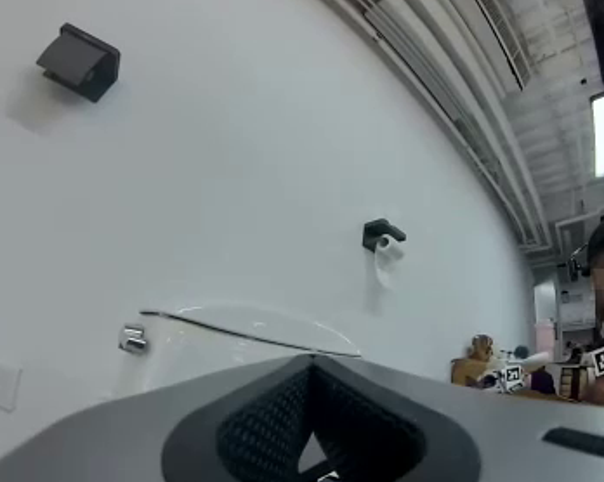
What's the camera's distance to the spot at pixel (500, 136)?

2181 mm

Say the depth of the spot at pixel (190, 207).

619 mm

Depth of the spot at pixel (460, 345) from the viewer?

1373 mm

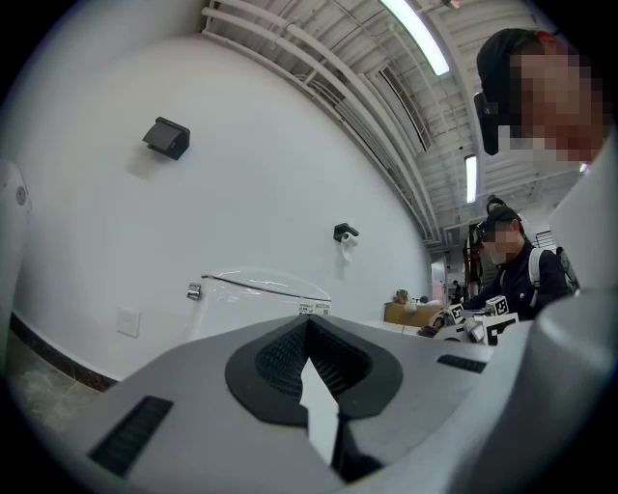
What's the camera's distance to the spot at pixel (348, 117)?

1474 mm

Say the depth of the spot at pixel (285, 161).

820 mm

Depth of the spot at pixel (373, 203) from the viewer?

1502 mm

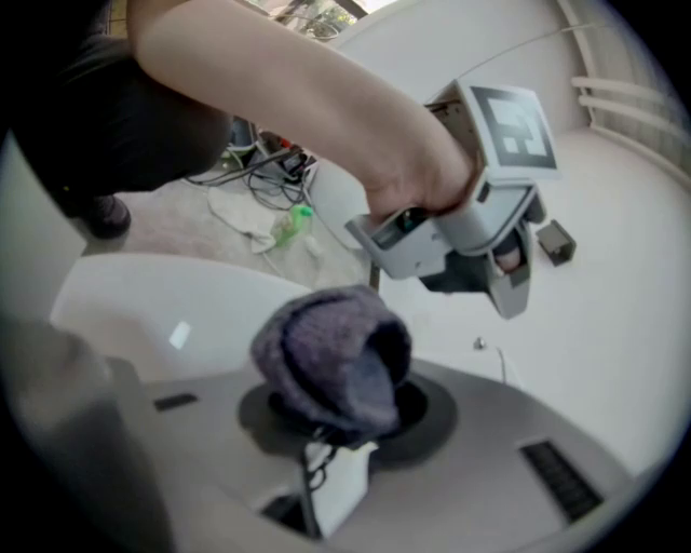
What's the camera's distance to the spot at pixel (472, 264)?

129 mm

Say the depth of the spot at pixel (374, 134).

68 mm

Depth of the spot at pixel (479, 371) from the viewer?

253 mm

